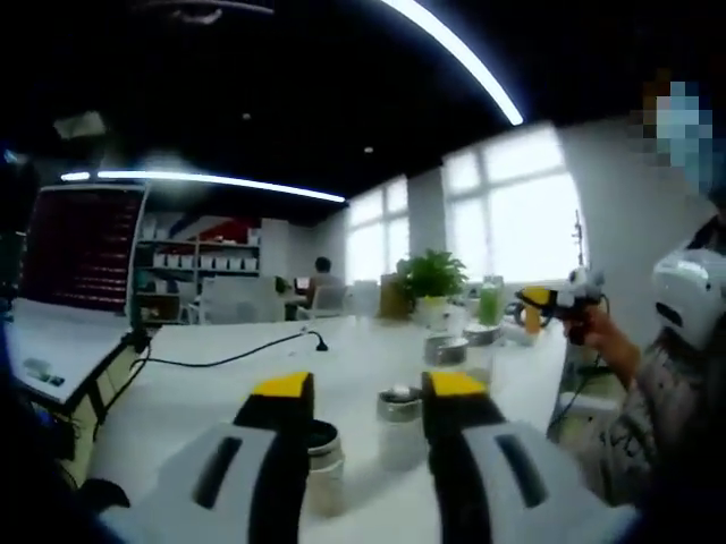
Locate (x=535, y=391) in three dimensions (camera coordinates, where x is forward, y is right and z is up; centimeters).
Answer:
(28.9, 28.5, -21.2)

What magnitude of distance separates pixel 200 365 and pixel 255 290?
43.96 inches

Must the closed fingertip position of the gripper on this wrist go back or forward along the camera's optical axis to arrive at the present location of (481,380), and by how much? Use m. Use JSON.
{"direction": "forward", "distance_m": 0.166}

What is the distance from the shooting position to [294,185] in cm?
414.2

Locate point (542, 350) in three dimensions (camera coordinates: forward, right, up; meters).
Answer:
(0.483, 0.467, -0.223)

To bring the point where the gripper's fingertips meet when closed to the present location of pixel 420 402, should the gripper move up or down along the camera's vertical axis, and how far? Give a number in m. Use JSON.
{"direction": "down", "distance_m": 0.074}

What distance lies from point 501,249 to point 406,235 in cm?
155.6

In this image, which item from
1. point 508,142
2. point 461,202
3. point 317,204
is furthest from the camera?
point 317,204

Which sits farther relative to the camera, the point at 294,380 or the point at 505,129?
the point at 505,129

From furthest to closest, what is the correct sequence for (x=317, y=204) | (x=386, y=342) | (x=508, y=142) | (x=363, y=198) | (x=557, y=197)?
1. (x=317, y=204)
2. (x=363, y=198)
3. (x=508, y=142)
4. (x=557, y=197)
5. (x=386, y=342)

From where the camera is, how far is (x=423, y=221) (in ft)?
10.810

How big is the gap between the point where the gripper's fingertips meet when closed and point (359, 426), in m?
0.219

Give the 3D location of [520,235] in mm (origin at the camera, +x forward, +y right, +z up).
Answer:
(2166, 1625, 356)

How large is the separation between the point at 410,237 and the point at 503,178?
1639mm

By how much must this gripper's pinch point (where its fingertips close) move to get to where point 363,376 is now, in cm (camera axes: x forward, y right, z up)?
(33.5, -1.0, -17.8)

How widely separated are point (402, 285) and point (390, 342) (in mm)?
501

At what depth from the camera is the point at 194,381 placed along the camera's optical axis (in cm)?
33.2

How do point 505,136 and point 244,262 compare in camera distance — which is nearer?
point 505,136

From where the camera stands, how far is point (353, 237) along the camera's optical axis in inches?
185.75

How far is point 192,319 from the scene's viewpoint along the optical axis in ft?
6.803

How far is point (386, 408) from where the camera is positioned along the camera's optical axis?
19.1 centimetres

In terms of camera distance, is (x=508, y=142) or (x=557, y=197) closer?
(x=557, y=197)

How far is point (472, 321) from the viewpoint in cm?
106.3

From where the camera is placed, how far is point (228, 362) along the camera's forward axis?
47.7 centimetres

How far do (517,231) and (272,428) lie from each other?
2724mm

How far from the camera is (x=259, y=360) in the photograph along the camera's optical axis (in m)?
0.520

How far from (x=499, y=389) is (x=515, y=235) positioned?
238.7 centimetres
